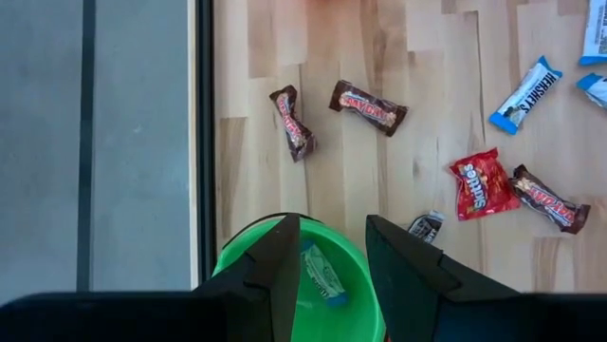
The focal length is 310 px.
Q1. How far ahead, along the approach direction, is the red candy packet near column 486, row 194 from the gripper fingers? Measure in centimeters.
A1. The fingertips would draw level with the red candy packet near column 486, row 194 after a forward move of 23.9 centimetres.

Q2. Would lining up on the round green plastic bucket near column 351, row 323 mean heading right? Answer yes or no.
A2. yes

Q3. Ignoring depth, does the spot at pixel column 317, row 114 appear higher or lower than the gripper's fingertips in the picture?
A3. In the picture, the spot at pixel column 317, row 114 appears higher than the gripper's fingertips.

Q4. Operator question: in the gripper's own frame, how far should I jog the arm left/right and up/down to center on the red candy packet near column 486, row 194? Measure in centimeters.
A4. In the gripper frame, pointing the fingers straight at the red candy packet near column 486, row 194 calls for a shift of 20.4 centimetres right and 9.2 centimetres down.

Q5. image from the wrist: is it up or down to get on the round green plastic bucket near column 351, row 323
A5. Judging by the wrist camera, the tool tip reaches alignment with the round green plastic bucket near column 351, row 323 by moving down.

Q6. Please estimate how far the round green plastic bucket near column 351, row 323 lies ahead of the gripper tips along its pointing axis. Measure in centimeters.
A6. The forward distance from the fingertips along the approach axis to the round green plastic bucket near column 351, row 323 is 17.0 centimetres.

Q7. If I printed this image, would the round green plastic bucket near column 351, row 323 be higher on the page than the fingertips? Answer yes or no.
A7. No.

